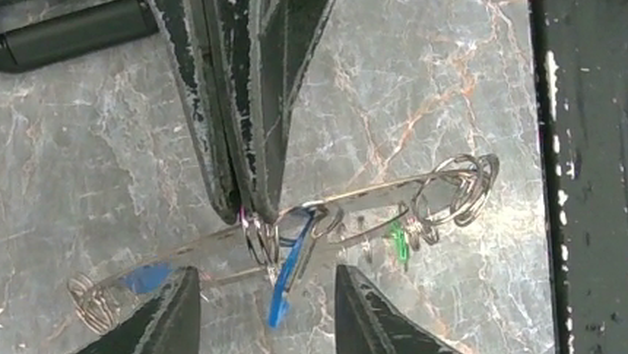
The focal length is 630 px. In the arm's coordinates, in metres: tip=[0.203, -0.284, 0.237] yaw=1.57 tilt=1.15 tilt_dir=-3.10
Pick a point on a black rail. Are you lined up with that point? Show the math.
Black rail: pixel (606, 142)
Where the gripper would land, going straight down: (308, 333)
Error right in the picture ≈ 0.183 m
Error up in the picture ≈ 0.110 m
Picture right, in the arm's axes = (cos(yaw), sin(yaw)) = (cos(1.57), sin(1.57)) = (0.001, 1.000)
Picture up, in the arm's axes = (-sin(yaw), cos(yaw)) = (-1.000, 0.001)
Move = error right × picture right + error up × picture up = 0.183 × (0.001, 1.000) + 0.110 × (-1.000, 0.001) = (-0.110, 0.183) m
Target = tip + move = (0.203, -0.284) + (-0.110, 0.183) = (0.093, -0.101) m
Length of the move = √((-0.110)² + 0.183²) = 0.214 m
Lined up (within 0.02 m)? 0.214 ≥ 0.02, so no
